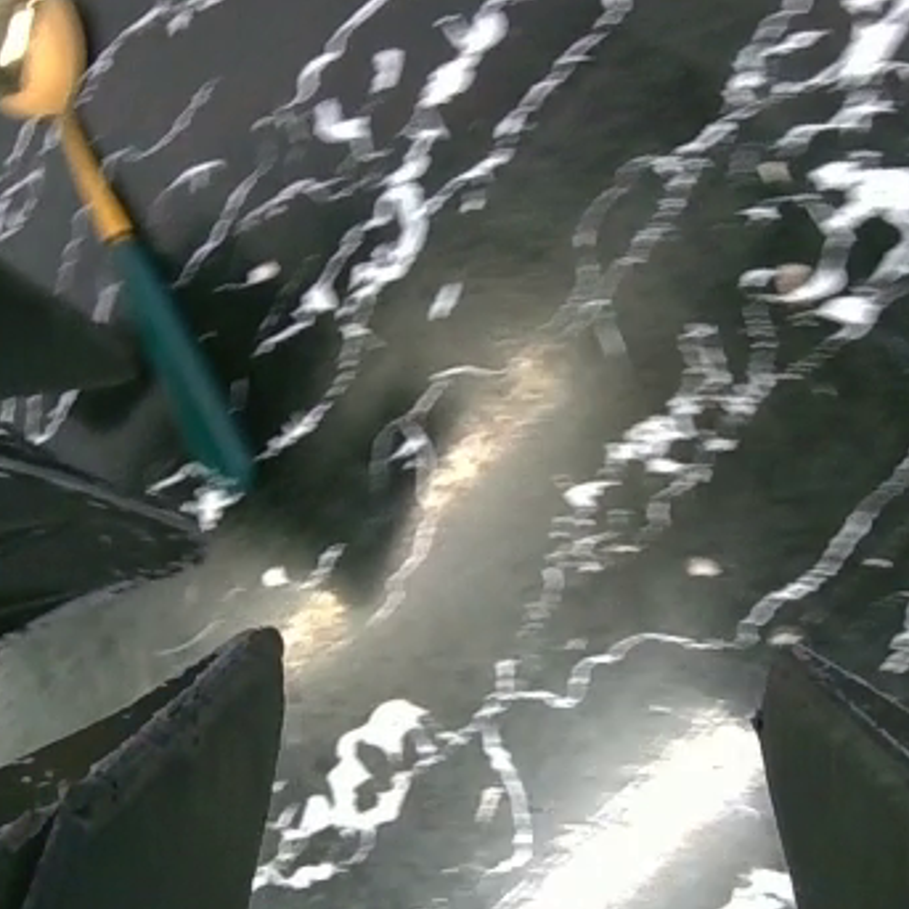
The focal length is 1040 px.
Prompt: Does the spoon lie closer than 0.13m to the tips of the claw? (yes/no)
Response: no

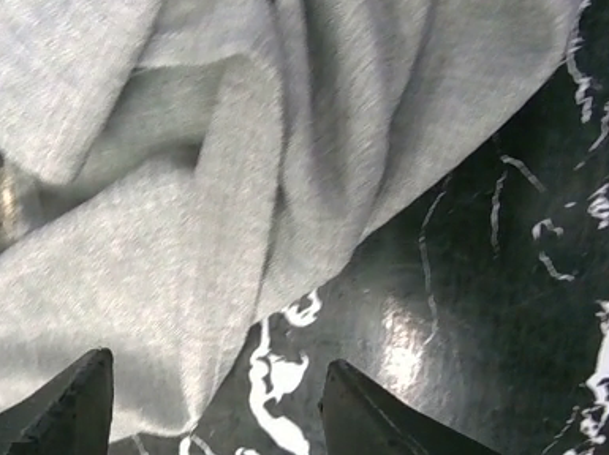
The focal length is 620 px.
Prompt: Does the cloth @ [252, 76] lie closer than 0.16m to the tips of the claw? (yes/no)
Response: yes

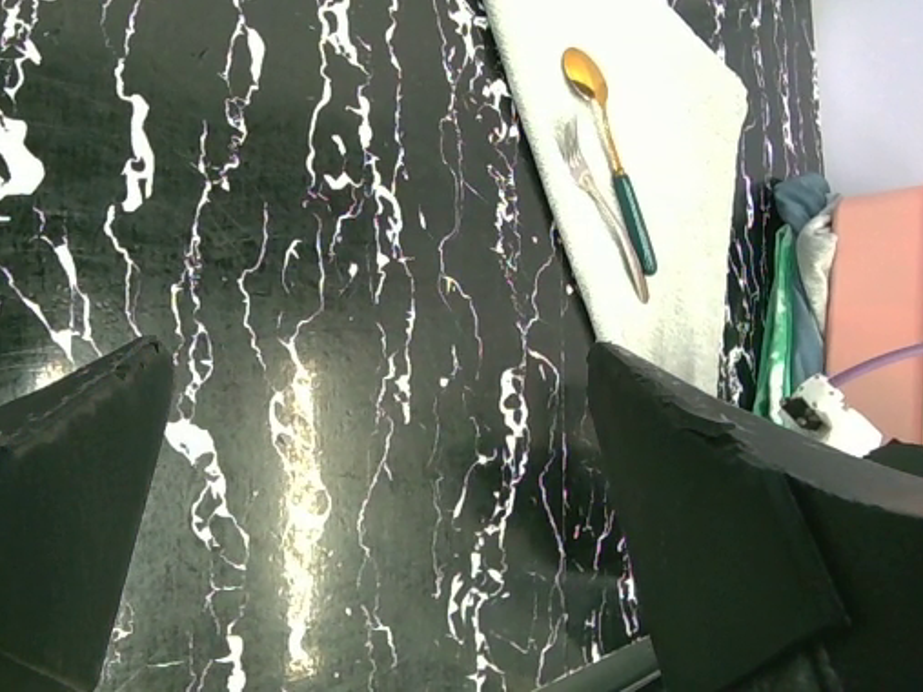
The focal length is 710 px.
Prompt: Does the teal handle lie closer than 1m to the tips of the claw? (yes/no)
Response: yes

